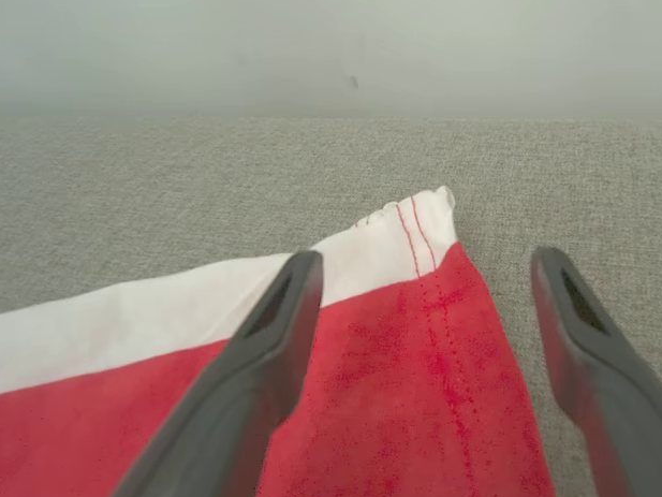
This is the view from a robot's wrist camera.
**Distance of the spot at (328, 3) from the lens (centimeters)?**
Close to 34.5 cm.

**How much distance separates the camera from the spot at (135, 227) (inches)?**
Around 9.1 in.

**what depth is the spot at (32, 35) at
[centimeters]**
Looks like 47.2 cm.

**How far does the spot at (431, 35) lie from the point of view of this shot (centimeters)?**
Its depth is about 33.3 cm.

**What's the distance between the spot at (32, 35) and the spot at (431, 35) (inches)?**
Around 13.2 in.

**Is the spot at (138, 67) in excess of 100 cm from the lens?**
nope

